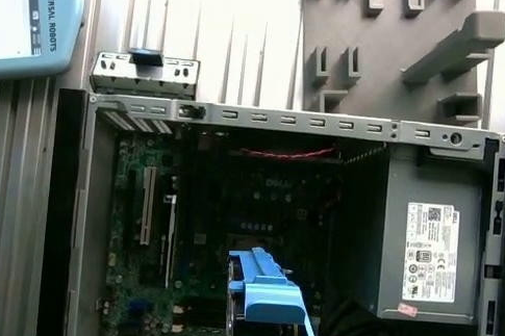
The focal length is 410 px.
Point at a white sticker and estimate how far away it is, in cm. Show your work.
Location: (432, 225)
Edge pixels: (428, 301), (434, 204)
Size in the image = √((434 - 428)² + (301 - 204)²) = 97 px
True size ≈ 7.8 cm
Distance from the camera = focal length × true size / size in the image = 410 × 7.8 / 97 = 33.0 cm
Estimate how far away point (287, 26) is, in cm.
48.7
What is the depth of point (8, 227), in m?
0.471
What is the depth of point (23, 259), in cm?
47.1
